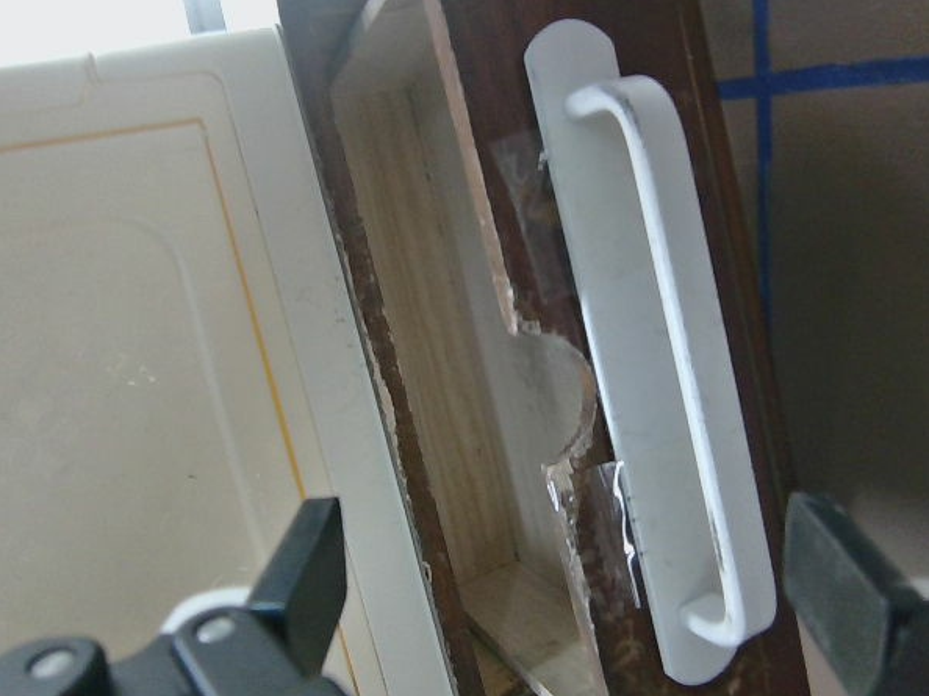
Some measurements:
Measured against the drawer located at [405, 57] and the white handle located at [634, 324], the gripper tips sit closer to the white handle.
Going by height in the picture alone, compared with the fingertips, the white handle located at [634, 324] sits higher.
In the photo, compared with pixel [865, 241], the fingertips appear lower.
